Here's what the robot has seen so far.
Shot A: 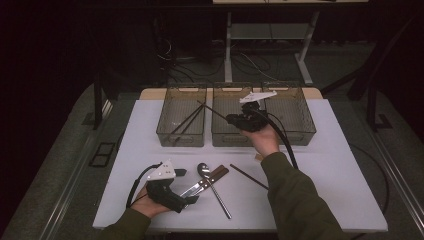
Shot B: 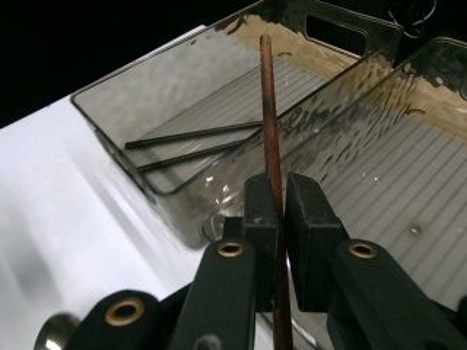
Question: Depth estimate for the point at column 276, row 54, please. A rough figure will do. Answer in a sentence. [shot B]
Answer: The camera sees the point at column 276, row 54 at a depth of 409 mm.

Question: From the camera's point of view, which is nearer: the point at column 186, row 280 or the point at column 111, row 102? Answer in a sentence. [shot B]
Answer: Between the point at column 186, row 280 and the point at column 111, row 102, the one closer to the camera is the point at column 186, row 280.

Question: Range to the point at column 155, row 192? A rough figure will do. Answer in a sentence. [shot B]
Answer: The distance between the lens and the point at column 155, row 192 is 192 mm.

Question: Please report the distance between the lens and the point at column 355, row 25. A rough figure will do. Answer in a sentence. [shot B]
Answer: The depth of the point at column 355, row 25 is 310 mm.

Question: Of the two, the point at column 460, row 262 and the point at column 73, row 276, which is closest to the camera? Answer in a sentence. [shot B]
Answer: Comparing how far the point at column 460, row 262 and the point at column 73, row 276 are from the camera, the nearer is the point at column 460, row 262.

